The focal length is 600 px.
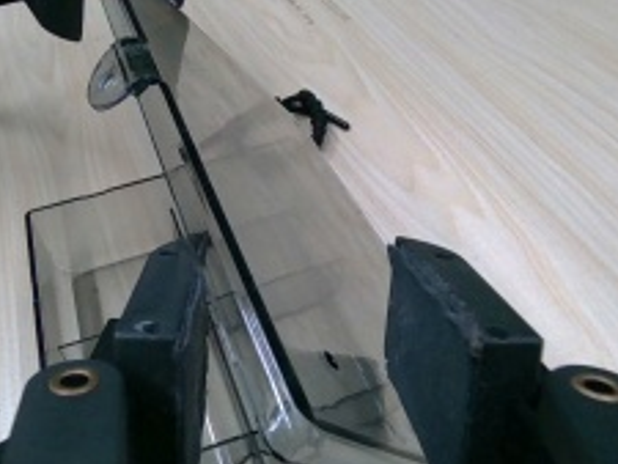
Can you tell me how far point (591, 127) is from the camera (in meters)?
0.353

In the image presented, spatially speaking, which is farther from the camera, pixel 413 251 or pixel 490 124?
pixel 490 124

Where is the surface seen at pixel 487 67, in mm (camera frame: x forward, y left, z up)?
(398, -113, 106)

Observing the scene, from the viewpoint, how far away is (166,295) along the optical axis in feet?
0.254

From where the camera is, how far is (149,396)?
6.8 cm

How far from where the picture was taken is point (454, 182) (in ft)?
1.053

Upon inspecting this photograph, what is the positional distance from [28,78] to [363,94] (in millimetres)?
229

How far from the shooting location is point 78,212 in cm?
24.7

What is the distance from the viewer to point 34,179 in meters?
0.324

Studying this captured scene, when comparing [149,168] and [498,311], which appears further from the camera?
[149,168]

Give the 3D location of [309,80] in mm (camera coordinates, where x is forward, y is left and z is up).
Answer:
(390, 1, 98)

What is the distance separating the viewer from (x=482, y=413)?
7.3 cm

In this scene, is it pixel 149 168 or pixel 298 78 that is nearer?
pixel 149 168

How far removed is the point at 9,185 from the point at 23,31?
18.6cm

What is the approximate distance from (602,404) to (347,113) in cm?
31.2

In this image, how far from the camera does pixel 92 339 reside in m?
0.247

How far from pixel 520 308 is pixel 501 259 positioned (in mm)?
28

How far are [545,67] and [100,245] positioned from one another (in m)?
0.298

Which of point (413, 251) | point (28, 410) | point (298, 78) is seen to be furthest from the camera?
point (298, 78)

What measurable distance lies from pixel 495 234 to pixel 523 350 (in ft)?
0.766

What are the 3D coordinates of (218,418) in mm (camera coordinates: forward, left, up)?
(226, 35, -72)

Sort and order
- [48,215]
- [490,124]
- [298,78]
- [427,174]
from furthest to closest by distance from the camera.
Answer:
[298,78]
[490,124]
[427,174]
[48,215]

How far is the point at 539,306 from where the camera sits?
0.267 m
